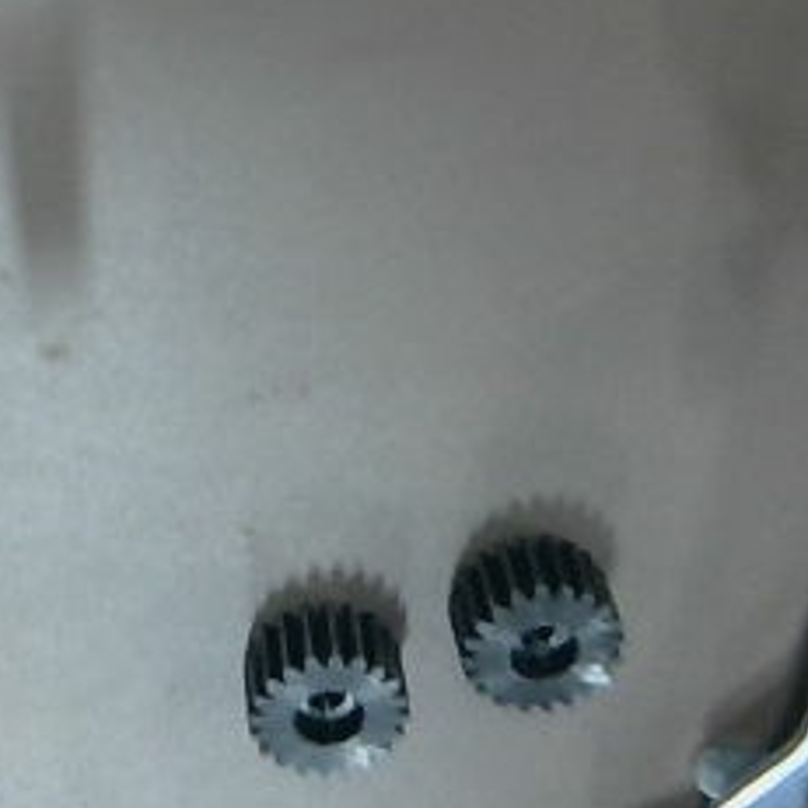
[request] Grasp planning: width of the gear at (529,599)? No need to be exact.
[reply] 20mm
